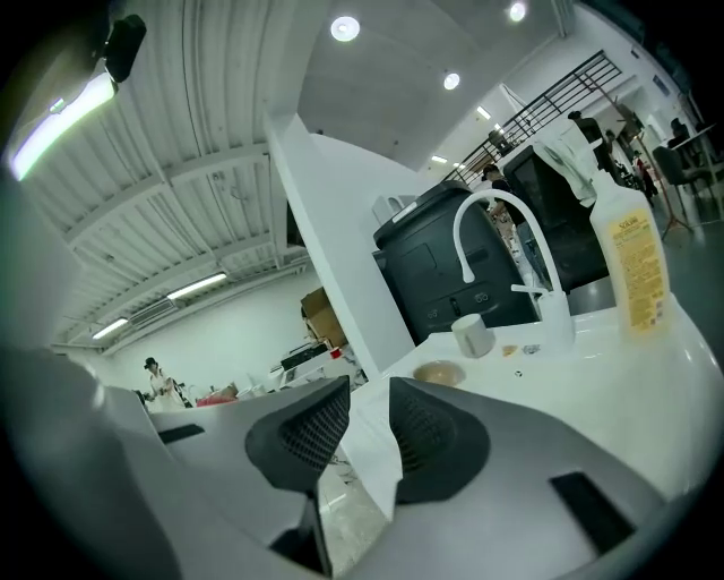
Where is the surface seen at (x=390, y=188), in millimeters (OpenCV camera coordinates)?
(413, -1737, 2558)

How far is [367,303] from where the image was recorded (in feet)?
2.640

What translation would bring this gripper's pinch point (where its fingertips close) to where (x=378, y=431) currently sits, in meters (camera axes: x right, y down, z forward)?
(0.035, 0.251, 0.216)

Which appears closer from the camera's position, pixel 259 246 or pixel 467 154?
pixel 259 246

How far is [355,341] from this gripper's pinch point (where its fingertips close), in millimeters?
773

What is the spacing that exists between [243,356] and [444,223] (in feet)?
14.931

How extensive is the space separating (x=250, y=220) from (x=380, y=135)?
3.510m

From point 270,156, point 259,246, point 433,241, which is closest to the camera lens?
point 433,241

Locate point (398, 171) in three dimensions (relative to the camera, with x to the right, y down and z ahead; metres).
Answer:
(0.639, -2.375, 2.894)

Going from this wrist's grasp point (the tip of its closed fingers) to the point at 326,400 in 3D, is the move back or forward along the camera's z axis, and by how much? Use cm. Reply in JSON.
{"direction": "back", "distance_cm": 2.7}

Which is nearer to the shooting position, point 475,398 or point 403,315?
point 475,398

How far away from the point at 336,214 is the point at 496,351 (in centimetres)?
89.2

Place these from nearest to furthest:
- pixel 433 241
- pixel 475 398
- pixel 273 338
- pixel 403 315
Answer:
pixel 475 398
pixel 433 241
pixel 403 315
pixel 273 338

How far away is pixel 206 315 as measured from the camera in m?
3.260

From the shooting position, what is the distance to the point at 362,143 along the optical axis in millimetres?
3226

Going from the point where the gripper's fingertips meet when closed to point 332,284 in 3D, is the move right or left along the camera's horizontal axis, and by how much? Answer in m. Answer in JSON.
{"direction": "left", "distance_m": 0.160}

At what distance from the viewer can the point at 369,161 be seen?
2582mm

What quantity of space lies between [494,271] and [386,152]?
474.2 centimetres

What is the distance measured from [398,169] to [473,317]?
3.611 metres

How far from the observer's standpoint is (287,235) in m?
2.865

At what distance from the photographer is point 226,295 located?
346.3 cm

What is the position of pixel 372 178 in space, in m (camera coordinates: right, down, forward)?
(0.112, -1.854, 2.451)

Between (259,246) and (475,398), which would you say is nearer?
(475,398)

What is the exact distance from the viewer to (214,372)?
9.988ft

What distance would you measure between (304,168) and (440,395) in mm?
1176

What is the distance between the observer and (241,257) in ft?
9.989

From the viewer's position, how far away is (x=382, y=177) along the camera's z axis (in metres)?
2.582
